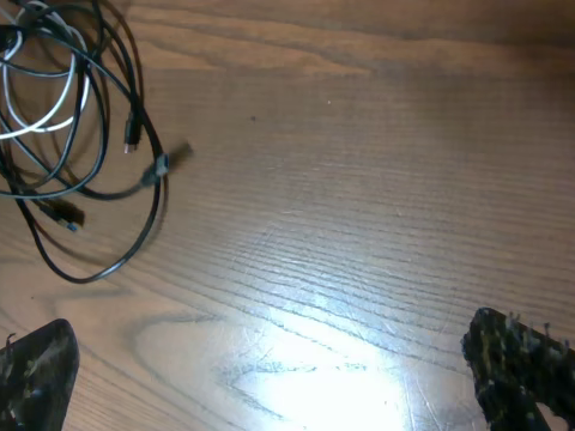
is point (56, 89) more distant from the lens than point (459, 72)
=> yes
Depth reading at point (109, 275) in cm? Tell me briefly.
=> Around 32.2 centimeters.
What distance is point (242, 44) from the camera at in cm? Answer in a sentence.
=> The depth is 26.4 centimeters.
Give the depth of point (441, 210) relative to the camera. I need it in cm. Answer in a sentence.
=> That's 23.1 centimeters.
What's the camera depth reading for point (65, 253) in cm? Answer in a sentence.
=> That's 33.7 centimeters.
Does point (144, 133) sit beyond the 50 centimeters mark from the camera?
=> no
